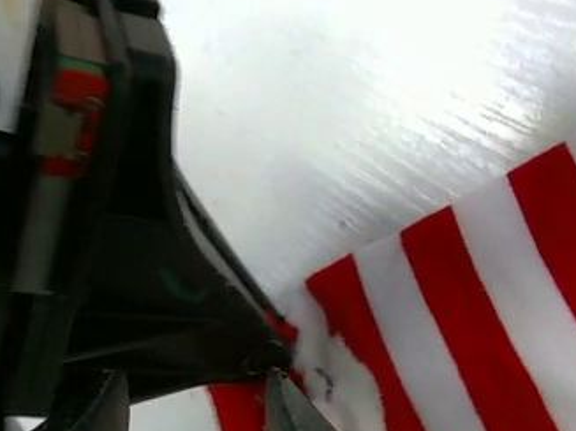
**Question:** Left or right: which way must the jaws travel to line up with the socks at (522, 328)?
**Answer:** Right.

